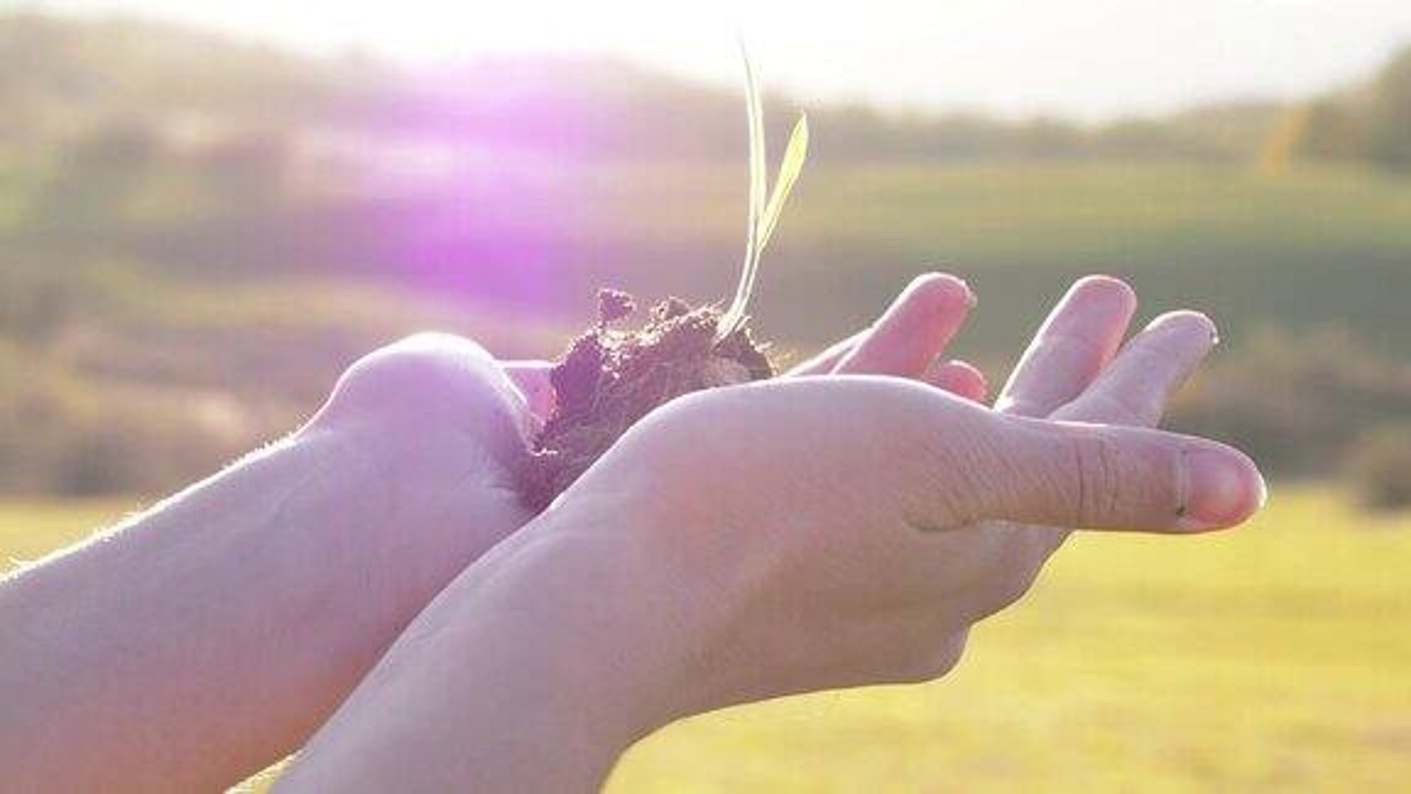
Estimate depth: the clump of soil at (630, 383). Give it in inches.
25.1 inches.
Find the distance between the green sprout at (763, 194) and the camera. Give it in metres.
0.652 metres.
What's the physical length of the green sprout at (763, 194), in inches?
2.5 inches.
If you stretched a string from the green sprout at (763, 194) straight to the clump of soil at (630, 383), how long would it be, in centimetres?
5.3 centimetres.
